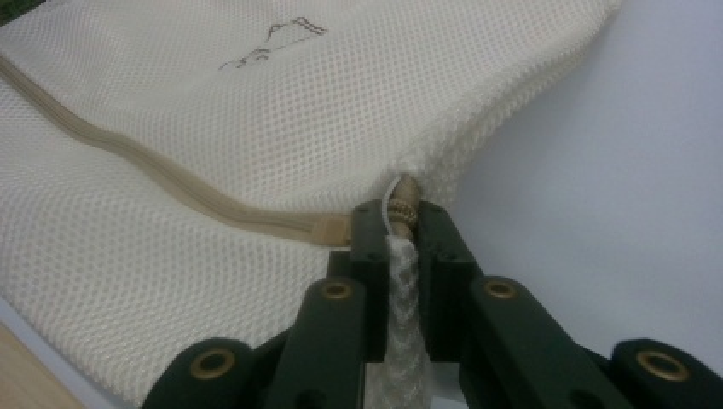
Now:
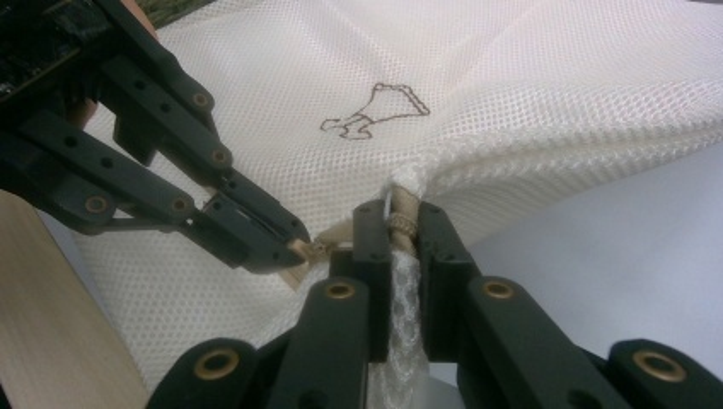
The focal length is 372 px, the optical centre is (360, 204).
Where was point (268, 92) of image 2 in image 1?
[150, 50]
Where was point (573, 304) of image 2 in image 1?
[481, 189]
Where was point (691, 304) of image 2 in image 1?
[590, 169]
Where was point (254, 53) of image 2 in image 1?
[133, 17]
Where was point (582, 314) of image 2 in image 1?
[490, 197]
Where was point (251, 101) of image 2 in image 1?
[131, 60]
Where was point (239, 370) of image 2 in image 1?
on the gripper
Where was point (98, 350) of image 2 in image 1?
out of view
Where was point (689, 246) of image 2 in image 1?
[583, 120]
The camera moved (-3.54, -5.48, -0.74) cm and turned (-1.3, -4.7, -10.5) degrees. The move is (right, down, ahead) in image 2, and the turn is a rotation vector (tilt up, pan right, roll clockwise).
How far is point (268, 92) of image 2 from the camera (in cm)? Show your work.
In image 1: (150, 50)
Lens distortion: small
Corrected for the turn = (150, 50) rotated by (1.3, 4.7, 10.5) degrees = (217, 14)
Disparity in y = 14 − 92 = -78 px
Pixels from centre = 14 − 204 = -190 px
Depth = (focal length × move down − pixels from centre × move ahead) ÷ disparity = (372 × (-5.48) − (-190) × (-0.74)) ÷ (-78) = (-2038.56 − 140.6) ÷ (-78) = -2179.16 ÷ (-78) = 27.9 cm
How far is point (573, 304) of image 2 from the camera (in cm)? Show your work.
In image 1: (481, 189)
Lens distortion: small
Corrected for the turn = (481, 189) rotated by (1.3, 4.7, 10.5) degrees = (517, 206)
Disparity in y = 206 − 304 = -98 px
Pixels from centre = 206 − 204 = 2 px
Depth = (focal length × move down − pixels from centre × move ahead) ÷ disparity = (372 × (-5.48) − 2 × (-0.74)) ÷ (-98) = (-2038.56 − (-1.48)) ÷ (-98) = -2037.08 ÷ (-98) = 20.8 cm
